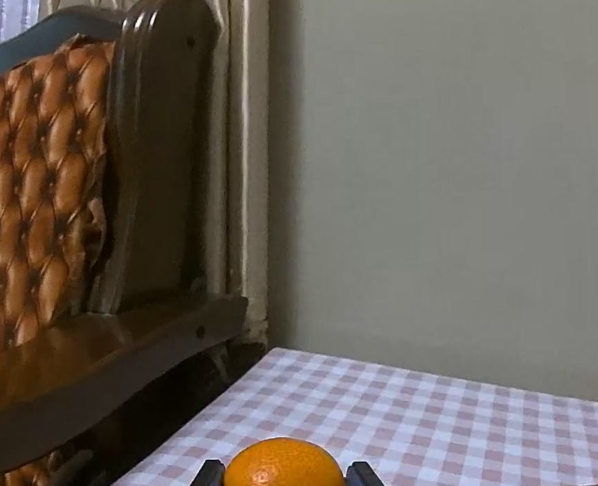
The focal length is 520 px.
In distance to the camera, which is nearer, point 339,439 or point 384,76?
point 339,439

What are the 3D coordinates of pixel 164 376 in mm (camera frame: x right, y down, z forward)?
(-123, 119, 449)

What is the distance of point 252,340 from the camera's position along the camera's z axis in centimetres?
57.0

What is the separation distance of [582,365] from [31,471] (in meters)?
0.571

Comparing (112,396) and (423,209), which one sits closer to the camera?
(112,396)

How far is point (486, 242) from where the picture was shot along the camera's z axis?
50.6cm

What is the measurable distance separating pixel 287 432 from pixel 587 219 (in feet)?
1.165

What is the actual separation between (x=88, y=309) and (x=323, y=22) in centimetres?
39.0

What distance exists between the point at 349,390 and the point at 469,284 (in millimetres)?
173

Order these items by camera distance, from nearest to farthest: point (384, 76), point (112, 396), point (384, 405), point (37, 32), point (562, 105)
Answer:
1. point (112, 396)
2. point (384, 405)
3. point (562, 105)
4. point (384, 76)
5. point (37, 32)

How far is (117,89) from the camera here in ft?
1.482

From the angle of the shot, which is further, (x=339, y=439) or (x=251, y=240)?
(x=251, y=240)

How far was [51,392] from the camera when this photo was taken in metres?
0.287

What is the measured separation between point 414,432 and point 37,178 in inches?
16.65

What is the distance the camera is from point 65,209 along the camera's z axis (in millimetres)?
448

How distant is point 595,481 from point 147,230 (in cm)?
43.5

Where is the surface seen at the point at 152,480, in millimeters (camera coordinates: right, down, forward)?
(-97, 153, 303)

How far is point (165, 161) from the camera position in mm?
491

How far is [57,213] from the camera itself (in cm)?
45.1

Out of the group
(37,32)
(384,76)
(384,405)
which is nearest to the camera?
(384,405)

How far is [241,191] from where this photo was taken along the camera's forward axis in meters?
0.549

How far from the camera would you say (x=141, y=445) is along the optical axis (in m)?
0.411

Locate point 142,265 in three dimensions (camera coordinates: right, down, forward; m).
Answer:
(-0.144, 0.018, 0.464)
